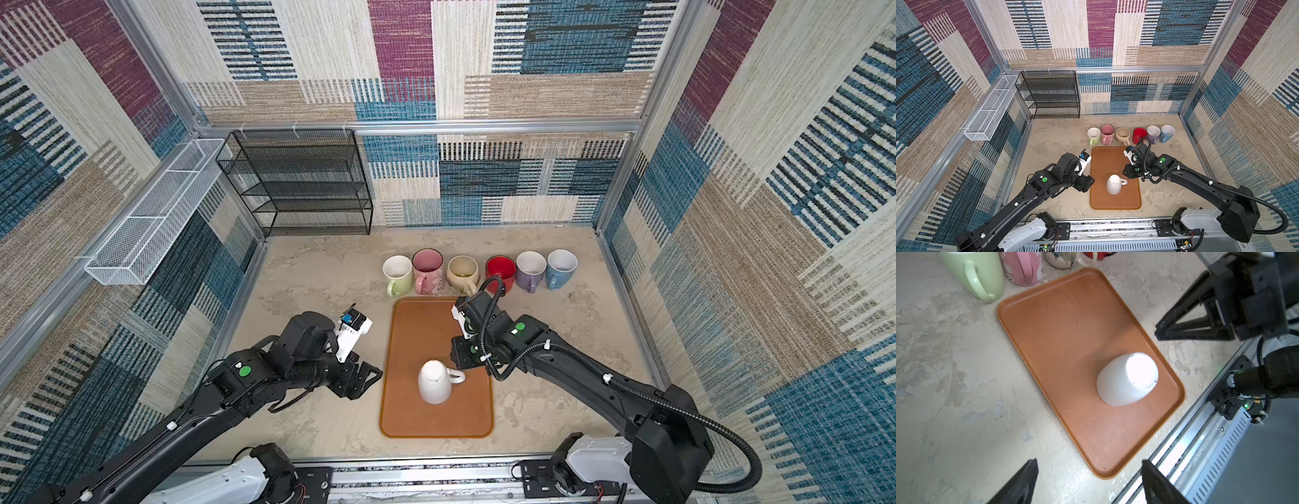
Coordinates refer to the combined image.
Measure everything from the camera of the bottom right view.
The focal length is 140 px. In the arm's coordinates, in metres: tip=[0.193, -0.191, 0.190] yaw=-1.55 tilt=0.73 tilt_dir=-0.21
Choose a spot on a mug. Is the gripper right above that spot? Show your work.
Mug: pixel (1124, 380)
Spot straight below the gripper: (1069, 426)
Offset right in the picture: about 0.070 m
Offset up in the picture: about 0.066 m
Picture right, in the arm's axes = (cos(yaw), sin(yaw)) = (cos(-1.55), sin(-1.55)) = (0.021, -1.000)
Picture up, in the arm's axes = (-sin(yaw), cos(yaw)) = (1.000, 0.021)
Move = offset right * picture right + offset up * picture up = 0.070 * (0.021, -1.000) + 0.066 * (1.000, 0.021) = (0.067, -0.069) m
Target = tip + move = (0.193, -0.191) + (0.067, -0.069) = (0.260, -0.260) m
Distance to move = sqrt(0.067^2 + (-0.069)^2) = 0.096 m
Lined up (within 0.02 m)? 0.096 >= 0.02, so no
